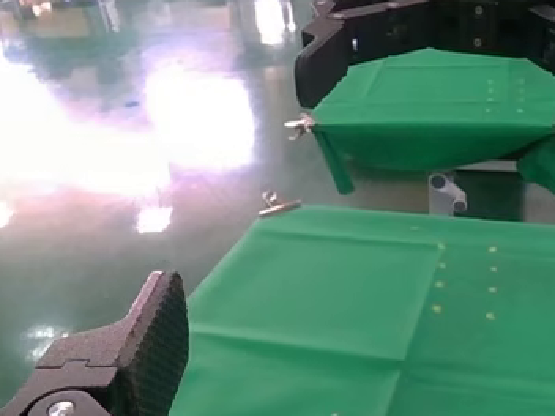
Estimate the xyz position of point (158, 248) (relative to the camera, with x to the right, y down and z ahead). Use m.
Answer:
(-0.408, 0.145, 2.468)

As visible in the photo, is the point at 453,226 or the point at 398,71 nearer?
the point at 453,226

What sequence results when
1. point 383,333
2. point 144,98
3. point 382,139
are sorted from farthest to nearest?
point 144,98, point 382,139, point 383,333

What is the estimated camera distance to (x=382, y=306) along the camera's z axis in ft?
2.95

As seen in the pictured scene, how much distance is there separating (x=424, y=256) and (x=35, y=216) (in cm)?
205.6

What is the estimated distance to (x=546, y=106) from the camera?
59.20 inches

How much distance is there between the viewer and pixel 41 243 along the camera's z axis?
2.55 m

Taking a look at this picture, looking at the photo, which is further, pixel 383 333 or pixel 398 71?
pixel 398 71

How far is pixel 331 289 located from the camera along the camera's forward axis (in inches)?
37.17

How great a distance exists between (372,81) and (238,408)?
1.10 meters

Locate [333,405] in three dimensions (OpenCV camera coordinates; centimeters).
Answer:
(6.3, 22.1, 75.0)

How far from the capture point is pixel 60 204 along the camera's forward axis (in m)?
2.79

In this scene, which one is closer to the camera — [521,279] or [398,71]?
[521,279]

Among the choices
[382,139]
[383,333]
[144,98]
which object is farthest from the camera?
[144,98]

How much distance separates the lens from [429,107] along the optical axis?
152.1 cm

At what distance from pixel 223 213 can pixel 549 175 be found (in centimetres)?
144.2

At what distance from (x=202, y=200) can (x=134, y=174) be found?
0.40 m

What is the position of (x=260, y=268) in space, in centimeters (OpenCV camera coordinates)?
(-2.1, 8.8, 99.6)

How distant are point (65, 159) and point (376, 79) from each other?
1.85 meters

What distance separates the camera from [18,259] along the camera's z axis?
2.46 meters

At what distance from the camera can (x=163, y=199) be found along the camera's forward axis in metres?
2.77

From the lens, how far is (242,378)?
0.80 m

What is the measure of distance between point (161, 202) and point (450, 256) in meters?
1.90
